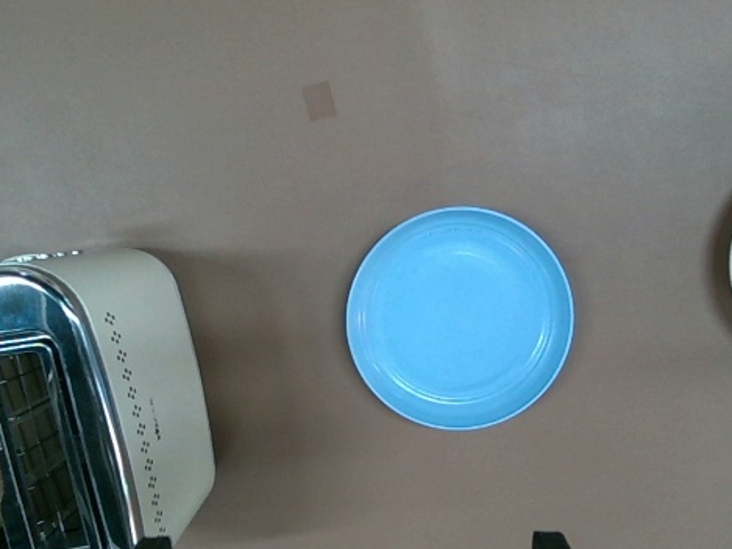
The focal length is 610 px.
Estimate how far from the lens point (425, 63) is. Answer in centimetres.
About 52.7 centimetres.
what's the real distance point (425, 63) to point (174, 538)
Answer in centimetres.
About 43.5 centimetres.
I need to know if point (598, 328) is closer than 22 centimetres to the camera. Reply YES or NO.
NO.
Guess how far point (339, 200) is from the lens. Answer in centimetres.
About 54.3 centimetres.
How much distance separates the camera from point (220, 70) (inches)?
About 21.1 inches.
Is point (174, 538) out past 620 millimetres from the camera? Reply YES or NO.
NO.
